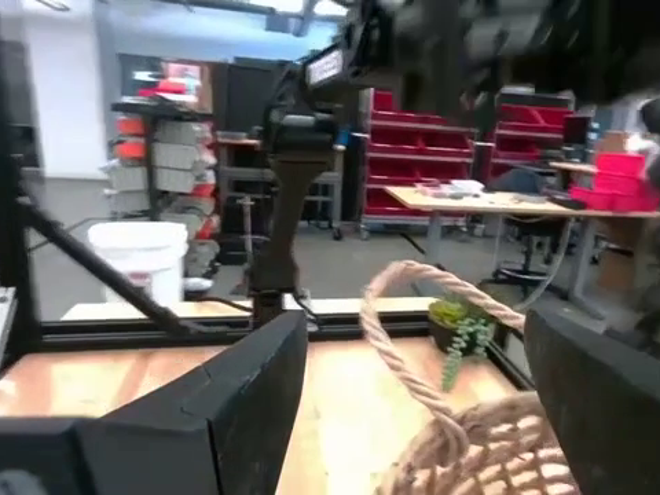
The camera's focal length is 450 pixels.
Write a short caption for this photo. A robot gripper reaches toward a woven basket on a wooden tabletop in a cluttered workshop.
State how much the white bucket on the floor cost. The photo doesn't show what the white bucket cost, so I can't tell.
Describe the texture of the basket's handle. It has a twisted, rope-like texture with strands spiraling around each other.
What's the z-distance of the surface at (83, 127) from the camera? Measure in metres. Round it. Answer in JSON. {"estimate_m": 4.9}
How much larger is the depth of the loop handle at (403, 316) than that of the surface at (561, 369)? Measure in metres. Round it. Answer in JSON. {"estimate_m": 0.7}
